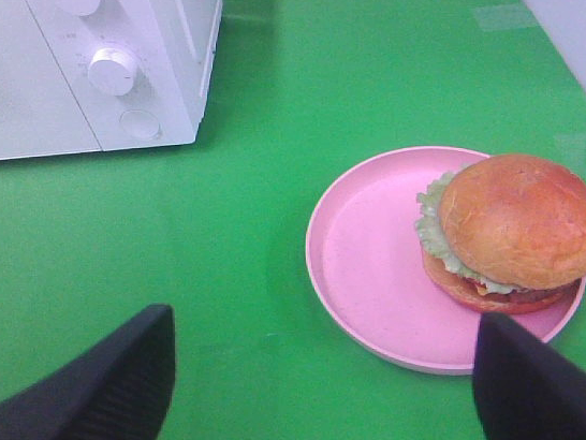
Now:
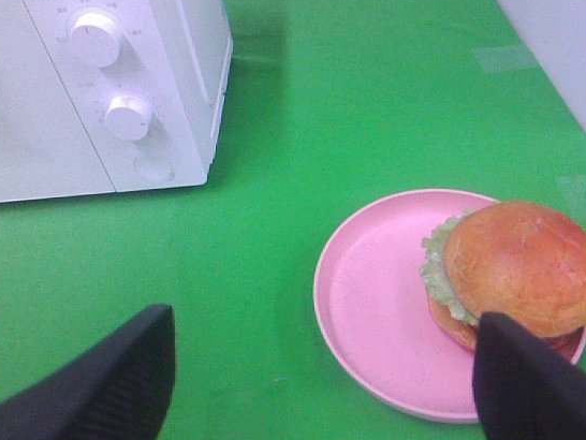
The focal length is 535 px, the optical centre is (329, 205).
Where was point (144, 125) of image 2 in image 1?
[129, 79]
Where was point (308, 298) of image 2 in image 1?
[301, 256]
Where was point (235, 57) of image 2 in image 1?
[225, 16]
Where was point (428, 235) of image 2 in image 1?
[424, 190]
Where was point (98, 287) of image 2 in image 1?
[86, 246]
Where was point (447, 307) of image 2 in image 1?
[441, 260]
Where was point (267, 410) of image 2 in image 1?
[259, 365]
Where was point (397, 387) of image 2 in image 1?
[391, 342]
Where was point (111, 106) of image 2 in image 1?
[93, 59]
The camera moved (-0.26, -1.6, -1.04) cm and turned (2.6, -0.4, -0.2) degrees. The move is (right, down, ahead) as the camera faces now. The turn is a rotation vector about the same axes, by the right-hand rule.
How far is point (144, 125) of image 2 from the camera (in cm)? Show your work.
In image 1: (129, 79)
Lens distortion: small
Corrected for the turn = (129, 79) rotated by (-2.6, 0.4, 0.2) degrees = (136, 104)
Disparity in y = 104 - 125 = -21 px
Pixels from centre = 104 - 205 = -101 px
Depth = (focal length * move down - pixels from centre * move ahead) / disparity = (535 * (-1.6) - (-101) * (-1.04)) / (-21) = (-856 - 105.04) / (-21) = -961.04 / (-21) = 45.8 cm
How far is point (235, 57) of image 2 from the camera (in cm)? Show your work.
In image 1: (225, 16)
Lens distortion: small
Corrected for the turn = (225, 16) rotated by (-2.6, 0.4, 0.2) degrees = (231, 43)
Disparity in y = 43 - 57 = -14 px
Pixels from centre = 43 - 205 = -162 px
Depth = (focal length * move down - pixels from centre * move ahead) / disparity = (535 * (-1.6) - (-162) * (-1.04)) / (-14) = (-856 - 168.48) / (-14) = -1024.48 / (-14) = 73.2 cm
